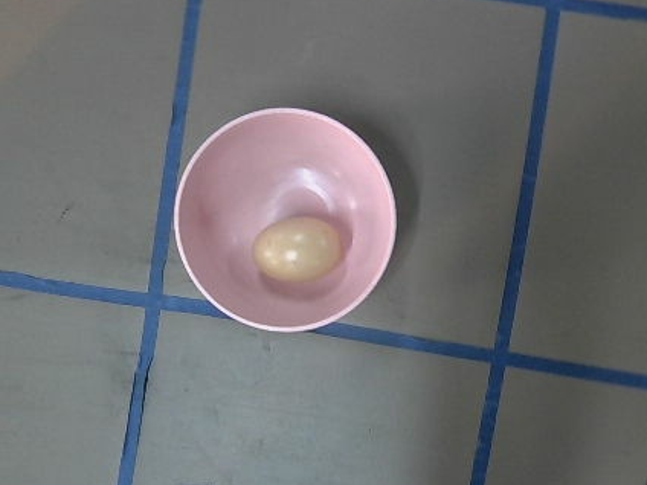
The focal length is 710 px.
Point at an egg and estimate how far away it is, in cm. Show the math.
Location: (298, 249)
Edges: (254, 249), (341, 249)
Size in the image = 341 − 254 = 87 px
Actual size ≈ 5.7 cm
Distance from the camera = focal length × actual size ÷ size in the image = 710 × 5.7 ÷ 87 = 46.5 cm
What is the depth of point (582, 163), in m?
0.476
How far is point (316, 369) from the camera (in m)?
0.487
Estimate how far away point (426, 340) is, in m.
0.484
